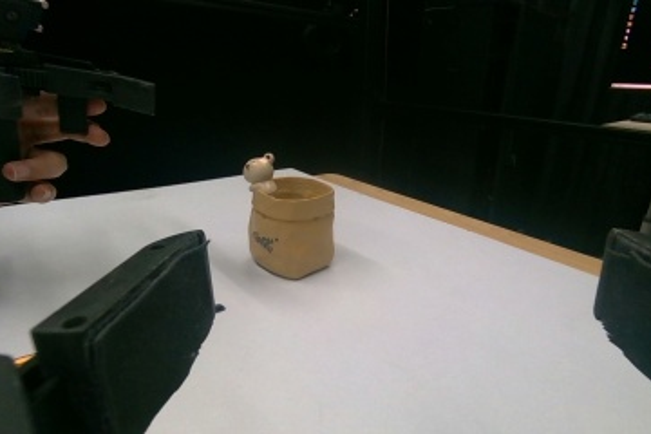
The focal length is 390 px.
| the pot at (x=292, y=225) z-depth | 13.4 inches |
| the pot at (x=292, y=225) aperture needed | 3.1 inches |
